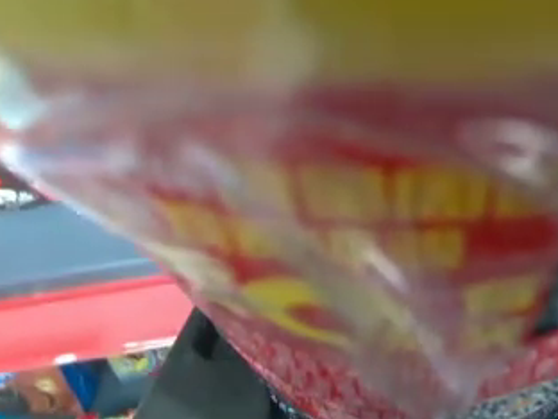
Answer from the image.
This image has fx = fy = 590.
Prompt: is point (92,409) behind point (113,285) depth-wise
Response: Yes.

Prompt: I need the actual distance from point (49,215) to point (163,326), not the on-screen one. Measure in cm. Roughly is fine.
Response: About 9 centimeters.

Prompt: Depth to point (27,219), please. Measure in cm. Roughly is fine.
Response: About 35 centimeters.

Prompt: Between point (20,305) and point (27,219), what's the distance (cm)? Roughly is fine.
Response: About 5 centimeters.

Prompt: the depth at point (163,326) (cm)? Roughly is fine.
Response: About 32 centimeters.

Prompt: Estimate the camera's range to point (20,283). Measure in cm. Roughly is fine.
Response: About 32 centimeters.

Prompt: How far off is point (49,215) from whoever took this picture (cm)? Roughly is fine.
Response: About 35 centimeters.

